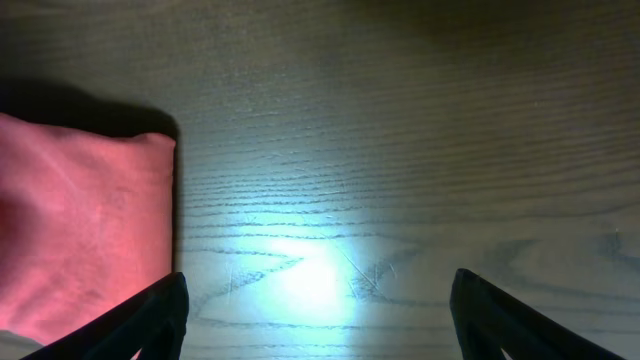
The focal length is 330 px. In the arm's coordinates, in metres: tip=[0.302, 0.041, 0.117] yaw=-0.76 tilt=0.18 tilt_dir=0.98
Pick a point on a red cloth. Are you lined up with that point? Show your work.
Red cloth: pixel (85, 181)
Going straight down, the gripper lands at: (323, 182)
Offset right in the image ≈ -0.157 m
Offset up in the image ≈ 0.003 m
Image right, in the arm's axes = (cos(yaw), sin(yaw)) = (cos(-0.76), sin(-0.76)) = (0.725, -0.689)
Image up, in the arm's axes = (-sin(yaw), cos(yaw)) = (0.689, 0.725)
Move = offset right · image right + offset up · image up = -0.157 · (0.725, -0.689) + 0.003 · (0.689, 0.725) = (-0.112, 0.110) m
New position = tip + move = (0.302, 0.041) + (-0.112, 0.110) = (0.190, 0.151) m
Length of the move = √((-0.112)² + 0.110²) = 0.157 m
Lined up (within 0.02 m)? 0.157 ≥ 0.02, so no
